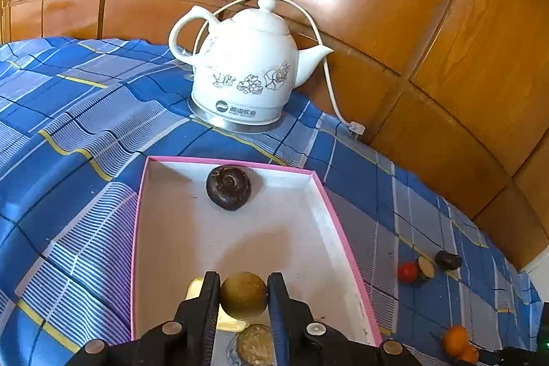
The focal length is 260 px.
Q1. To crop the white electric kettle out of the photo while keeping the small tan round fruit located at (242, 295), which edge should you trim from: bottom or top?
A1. top

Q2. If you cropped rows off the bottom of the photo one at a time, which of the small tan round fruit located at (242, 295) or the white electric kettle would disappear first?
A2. the small tan round fruit

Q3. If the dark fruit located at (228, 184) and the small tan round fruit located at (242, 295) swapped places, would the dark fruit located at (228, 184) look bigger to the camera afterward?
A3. yes

